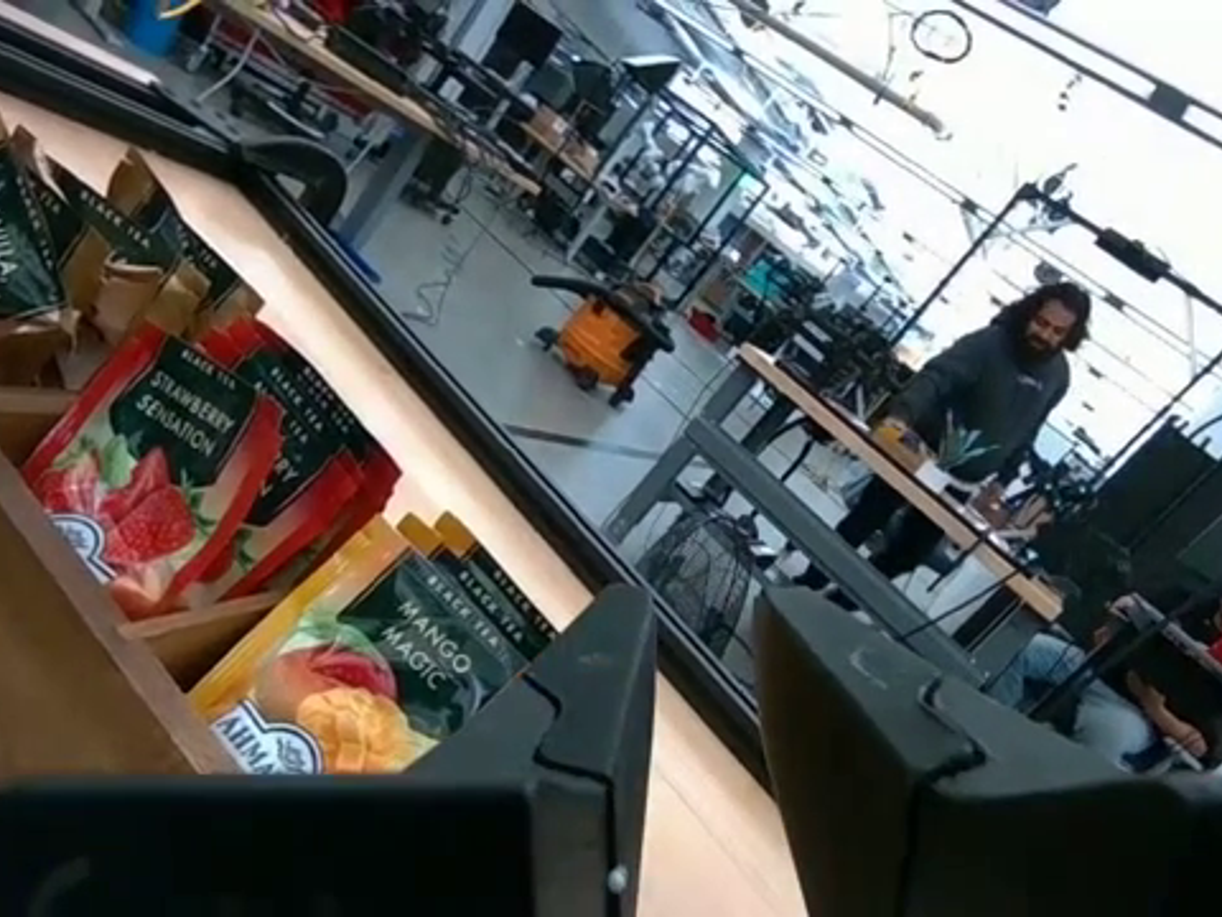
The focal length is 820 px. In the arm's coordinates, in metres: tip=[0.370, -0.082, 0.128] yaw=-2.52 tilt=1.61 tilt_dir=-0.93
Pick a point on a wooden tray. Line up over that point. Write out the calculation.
Wooden tray: at (62, 678)
Spot straight below the gripper: below the image
Gap right in the image ≈ -0.079 m
Gap up in the image ≈ 0.041 m
Image right, in the arm's axes = (cos(yaw), sin(yaw)) = (cos(-2.52), sin(-2.52)) = (-0.813, -0.582)
Image up, in the arm's axes = (-sin(yaw), cos(yaw)) = (0.582, -0.813)
Move = gap right × image right + gap up × image up = -0.079 × (-0.813, -0.582) + 0.041 × (0.582, -0.813) = (0.088, 0.013) m
New position = tip + move = (0.370, -0.082) + (0.088, 0.013) = (0.458, -0.069) m
Length of the move = √(0.088² + 0.013²) = 0.089 m
Already lined up (within 0.02 m)? 0.089 ≥ 0.02, so no
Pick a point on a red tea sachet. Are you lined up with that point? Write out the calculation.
Red tea sachet: at (151, 462)
Spot straight below the gripper: below the image
Gap right in the image ≈ -0.095 m
Gap up in the image ≈ 0.084 m
Image right, in the arm's axes = (cos(yaw), sin(yaw)) = (cos(-2.52), sin(-2.52)) = (-0.813, -0.582)
Image up, in the arm's axes = (-sin(yaw), cos(yaw)) = (0.582, -0.813)
Move = gap right × image right + gap up × image up = -0.095 × (-0.813, -0.582) + 0.084 × (0.582, -0.813) = (0.126, -0.013) m
New position = tip + move = (0.370, -0.082) + (0.126, -0.013) = (0.496, -0.095) m
Length of the move = √(0.126² + (-0.013)²) = 0.127 m
Lined up (within 0.02 m)? 0.127 ≥ 0.02, so no
